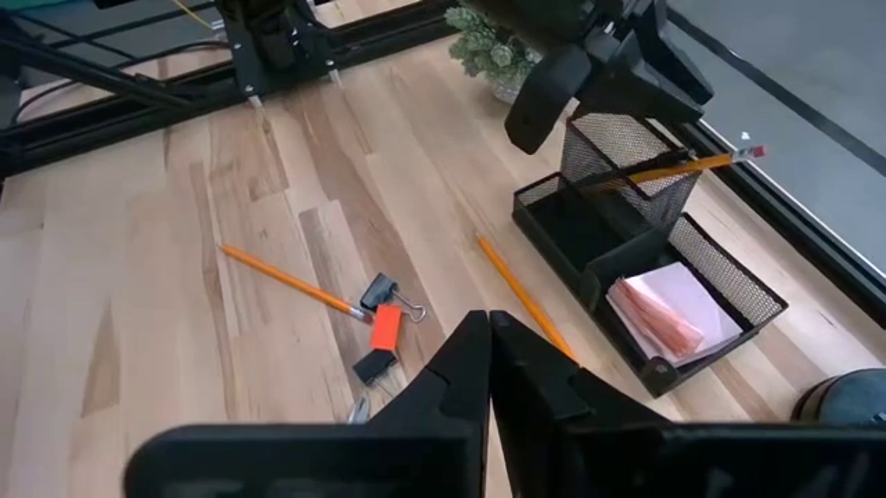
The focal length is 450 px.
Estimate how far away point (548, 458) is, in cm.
6.3
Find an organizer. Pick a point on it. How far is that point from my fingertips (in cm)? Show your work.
Where the fingertips would meet: pixel (495, 326), depth: about 10.9 cm
Organizer: pixel (611, 230), depth: about 40.1 cm
Ahead = object depth - fingertip depth = 40.1 - 10.9 = 29.2 cm
Right of the fingertips: about 13.1 cm
Down from the fingertips: about -3.6 cm
Total distance = sqrt(ahead^2 + right^2 + down^2) = sqrt(29.2^2 + 13.1^2 + (-3.6)^2) = 32.2 cm
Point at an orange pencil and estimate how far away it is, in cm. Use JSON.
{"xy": [229, 249], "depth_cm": 44.4}
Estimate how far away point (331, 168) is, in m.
0.501
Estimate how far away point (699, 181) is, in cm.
45.1
